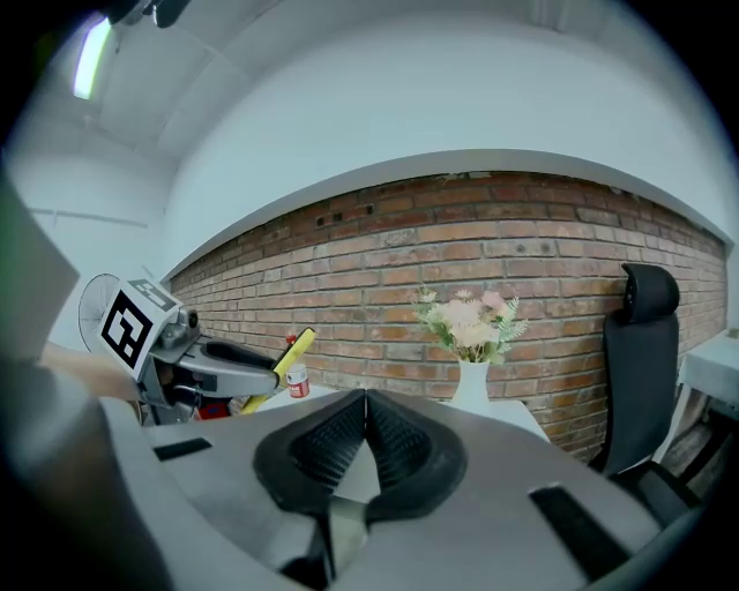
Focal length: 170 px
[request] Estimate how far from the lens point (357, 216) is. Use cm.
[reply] ~54.4 cm.
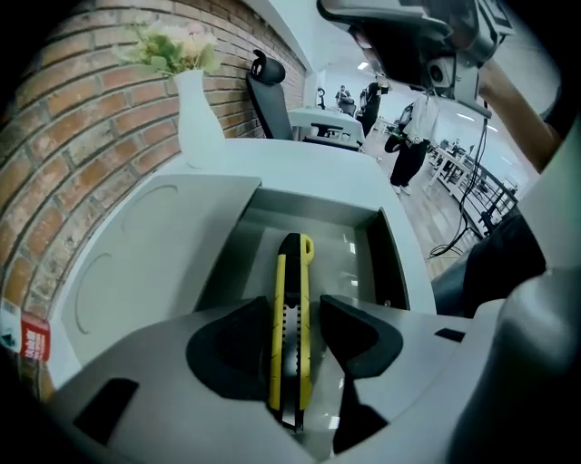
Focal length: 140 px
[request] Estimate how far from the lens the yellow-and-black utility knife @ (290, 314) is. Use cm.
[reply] ~9.1 cm.
